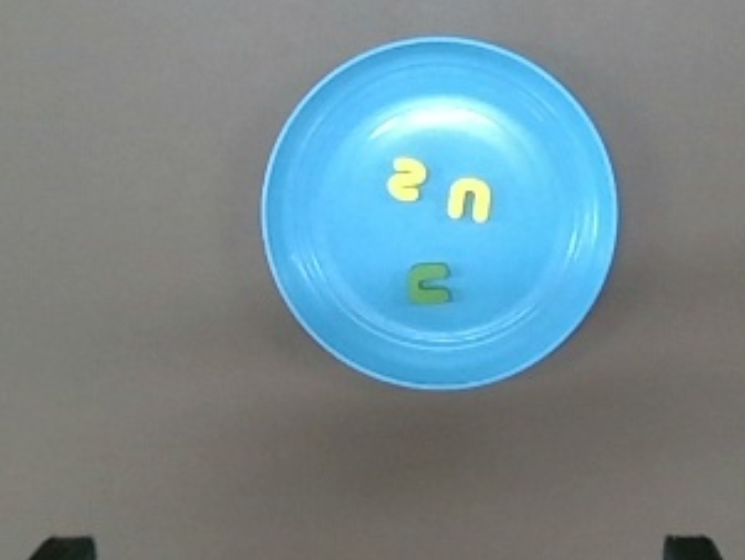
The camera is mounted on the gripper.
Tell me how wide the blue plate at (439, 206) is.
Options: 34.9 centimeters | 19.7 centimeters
19.7 centimeters
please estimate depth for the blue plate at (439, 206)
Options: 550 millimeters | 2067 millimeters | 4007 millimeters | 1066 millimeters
550 millimeters
